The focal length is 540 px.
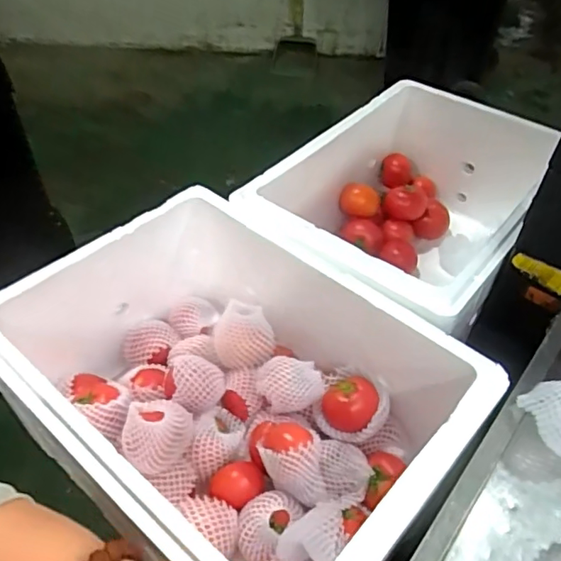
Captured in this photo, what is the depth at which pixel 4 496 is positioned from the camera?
0.31 m

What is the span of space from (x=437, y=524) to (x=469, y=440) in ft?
0.30

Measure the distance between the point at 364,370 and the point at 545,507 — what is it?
27.7 centimetres

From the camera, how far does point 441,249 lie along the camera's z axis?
3.304ft

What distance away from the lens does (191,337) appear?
0.80m

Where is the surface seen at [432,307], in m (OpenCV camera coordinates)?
(0.179, 0.032, 0.621)

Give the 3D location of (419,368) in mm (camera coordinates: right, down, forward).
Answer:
(164, 104, 623)

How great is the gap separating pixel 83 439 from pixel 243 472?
224mm

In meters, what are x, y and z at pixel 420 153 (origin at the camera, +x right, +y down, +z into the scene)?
(0.272, -0.245, 1.042)

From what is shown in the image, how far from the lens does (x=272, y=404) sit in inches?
26.83

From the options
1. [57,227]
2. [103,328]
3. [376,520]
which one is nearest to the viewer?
[376,520]

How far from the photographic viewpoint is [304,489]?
619mm

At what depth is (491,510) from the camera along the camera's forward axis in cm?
47.3

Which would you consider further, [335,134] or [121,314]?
[335,134]

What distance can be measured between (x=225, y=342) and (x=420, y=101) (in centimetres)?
56.4

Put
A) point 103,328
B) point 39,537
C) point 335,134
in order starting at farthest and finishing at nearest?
point 335,134
point 103,328
point 39,537

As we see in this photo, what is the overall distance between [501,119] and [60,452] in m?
0.85

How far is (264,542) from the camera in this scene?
585mm

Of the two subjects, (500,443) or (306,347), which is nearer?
(500,443)

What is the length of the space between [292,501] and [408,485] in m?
0.21

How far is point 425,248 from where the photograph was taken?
1029 millimetres

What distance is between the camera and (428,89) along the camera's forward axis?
0.97 meters

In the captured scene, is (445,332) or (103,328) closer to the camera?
(445,332)
